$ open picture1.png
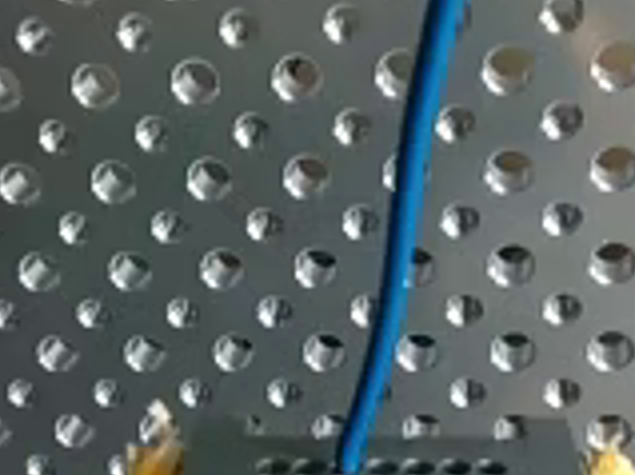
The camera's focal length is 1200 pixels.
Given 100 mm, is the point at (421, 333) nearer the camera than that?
No
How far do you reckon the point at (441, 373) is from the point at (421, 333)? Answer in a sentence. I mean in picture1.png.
They're about 10 mm apart.
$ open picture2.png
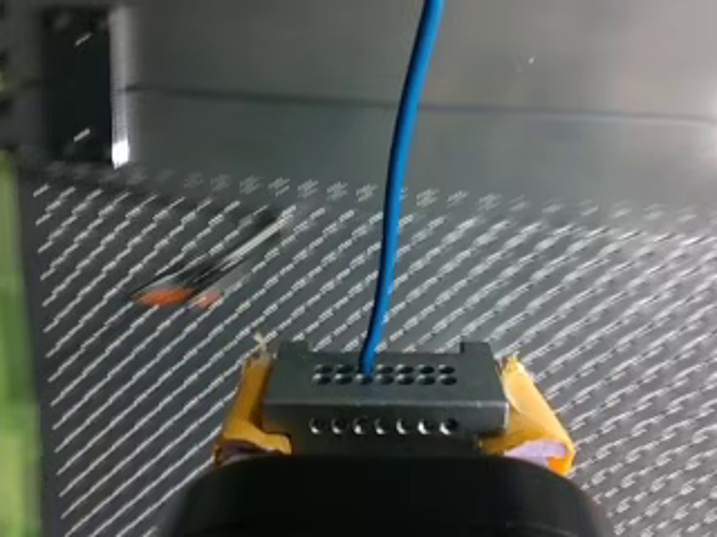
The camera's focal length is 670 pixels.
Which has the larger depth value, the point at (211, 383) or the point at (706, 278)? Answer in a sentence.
The more distant is the point at (211, 383).
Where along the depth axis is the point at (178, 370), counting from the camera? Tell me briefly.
Somewhere near 504 mm.
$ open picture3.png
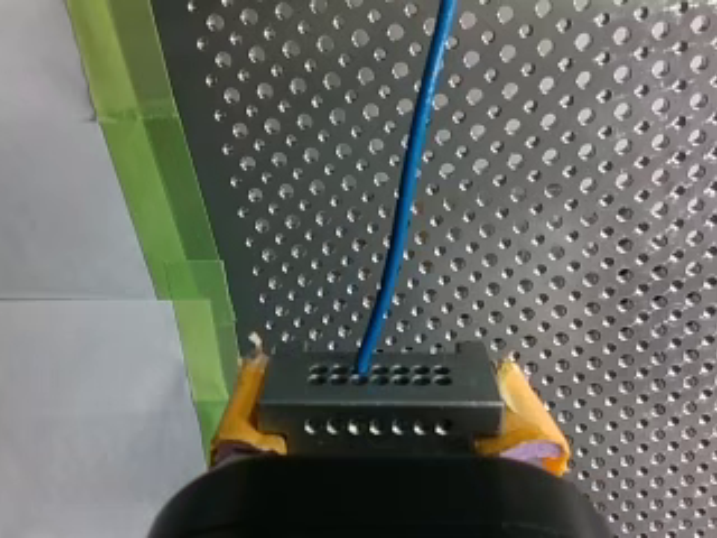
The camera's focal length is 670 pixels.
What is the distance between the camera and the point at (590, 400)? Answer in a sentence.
It's 451 mm away.
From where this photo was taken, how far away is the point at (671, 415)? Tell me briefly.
449 mm from the camera.
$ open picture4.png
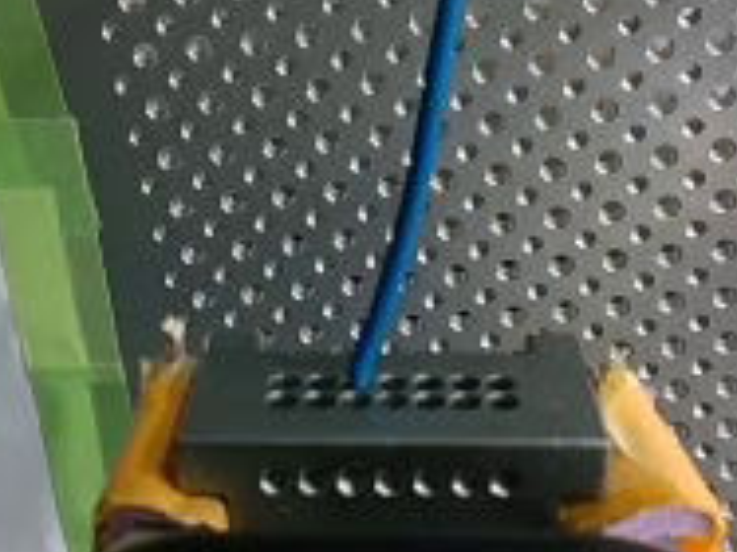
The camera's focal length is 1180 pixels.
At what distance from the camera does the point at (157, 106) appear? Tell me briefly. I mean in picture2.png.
Roughly 453 mm from the viewpoint.
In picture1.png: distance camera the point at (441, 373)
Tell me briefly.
About 254 mm.
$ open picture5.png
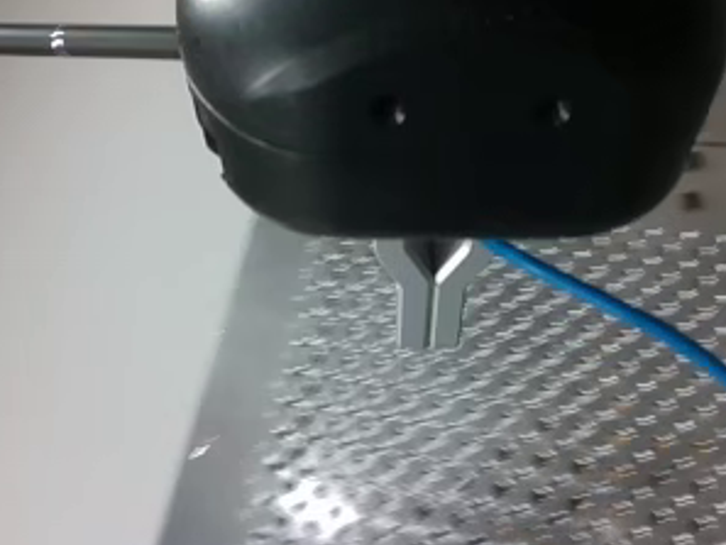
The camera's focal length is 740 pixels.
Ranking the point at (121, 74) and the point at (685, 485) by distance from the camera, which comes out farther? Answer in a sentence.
My answer is the point at (121, 74).
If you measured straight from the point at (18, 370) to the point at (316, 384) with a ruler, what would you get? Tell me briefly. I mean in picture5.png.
Just about 218 mm.
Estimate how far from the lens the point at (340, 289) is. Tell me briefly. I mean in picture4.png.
461 mm from the camera.
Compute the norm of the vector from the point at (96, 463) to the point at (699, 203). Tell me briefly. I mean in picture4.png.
Looks like 270 mm.
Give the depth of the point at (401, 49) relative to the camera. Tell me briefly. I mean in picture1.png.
227 mm or so.
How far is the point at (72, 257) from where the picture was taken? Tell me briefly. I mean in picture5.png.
Around 565 mm.
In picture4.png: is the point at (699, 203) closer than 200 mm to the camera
No
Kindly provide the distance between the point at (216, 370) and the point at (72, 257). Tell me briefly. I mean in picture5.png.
Somewhere around 171 mm.
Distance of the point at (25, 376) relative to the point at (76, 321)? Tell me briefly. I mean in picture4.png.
approx 38 mm
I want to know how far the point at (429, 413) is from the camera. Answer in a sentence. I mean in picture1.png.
That's 258 mm.
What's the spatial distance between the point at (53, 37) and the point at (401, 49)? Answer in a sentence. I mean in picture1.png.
I get 67 mm.
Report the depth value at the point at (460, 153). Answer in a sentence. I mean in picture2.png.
The depth is 426 mm.
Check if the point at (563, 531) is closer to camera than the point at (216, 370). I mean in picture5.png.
Yes
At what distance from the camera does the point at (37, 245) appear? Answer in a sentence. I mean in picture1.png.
It's 256 mm away.
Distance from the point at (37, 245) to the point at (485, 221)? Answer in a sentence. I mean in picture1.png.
I'd say 94 mm.
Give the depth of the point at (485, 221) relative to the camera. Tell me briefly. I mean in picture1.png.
Approximately 238 mm.
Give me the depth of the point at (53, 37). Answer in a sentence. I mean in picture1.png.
The depth is 237 mm.
